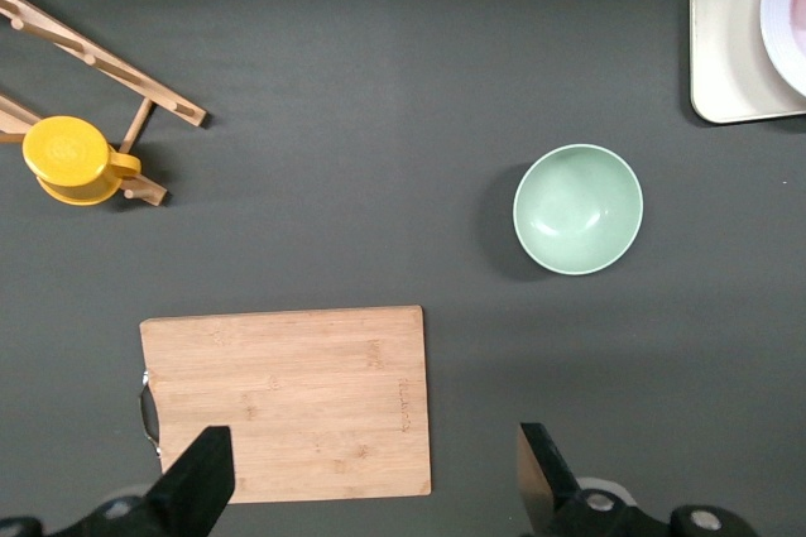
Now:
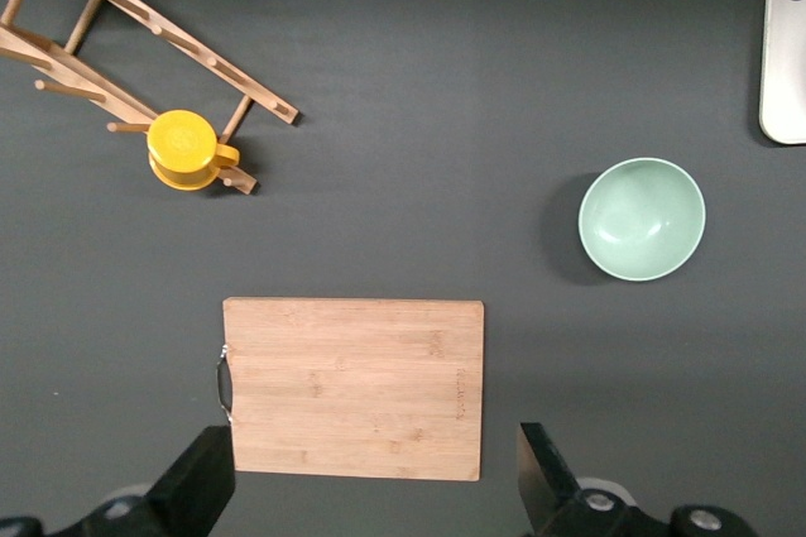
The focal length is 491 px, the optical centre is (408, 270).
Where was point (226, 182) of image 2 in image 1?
[127, 194]
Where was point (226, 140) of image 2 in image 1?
[129, 148]
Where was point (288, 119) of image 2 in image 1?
[195, 121]
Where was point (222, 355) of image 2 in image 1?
[144, 382]
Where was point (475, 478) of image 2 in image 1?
[427, 491]
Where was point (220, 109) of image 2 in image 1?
[119, 113]
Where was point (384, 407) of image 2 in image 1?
[324, 425]
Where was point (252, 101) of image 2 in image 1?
[153, 103]
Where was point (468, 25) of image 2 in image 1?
[384, 11]
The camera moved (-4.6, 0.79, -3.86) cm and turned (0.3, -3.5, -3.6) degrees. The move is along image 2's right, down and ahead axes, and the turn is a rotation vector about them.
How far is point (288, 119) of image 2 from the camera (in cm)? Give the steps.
Same point in image 1: (195, 121)
Lens distortion: small
With the camera's turn undone = (195, 121) rotated by (-0.3, 3.5, 3.6) degrees = (239, 115)
Disparity in x = 239 - 288 = -49 px
Pixels from centre = 239 - 408 = -169 px
Depth = (focal length * move right - pixels from centre * move ahead) / disparity = (491 * (-4.6) - (-169) * (-3.86)) / (-49) = (-2258.6 - 652.34) / (-49) = -2910.94 / (-49) = 59.4 cm
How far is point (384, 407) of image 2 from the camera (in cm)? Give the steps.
Same point in image 1: (324, 425)
Lens distortion: small
With the camera's turn undone = (324, 425) rotated by (-0.3, 3.5, 3.6) degrees = (345, 422)
Disparity in x = 345 - 384 = -39 px
Pixels from centre = 345 - 408 = -63 px
Depth = (focal length * move right - pixels from centre * move ahead) / disparity = (491 * (-4.6) - (-63) * (-3.86)) / (-39) = (-2258.6 - 243.18) / (-39) = -2501.78 / (-39) = 64.1 cm
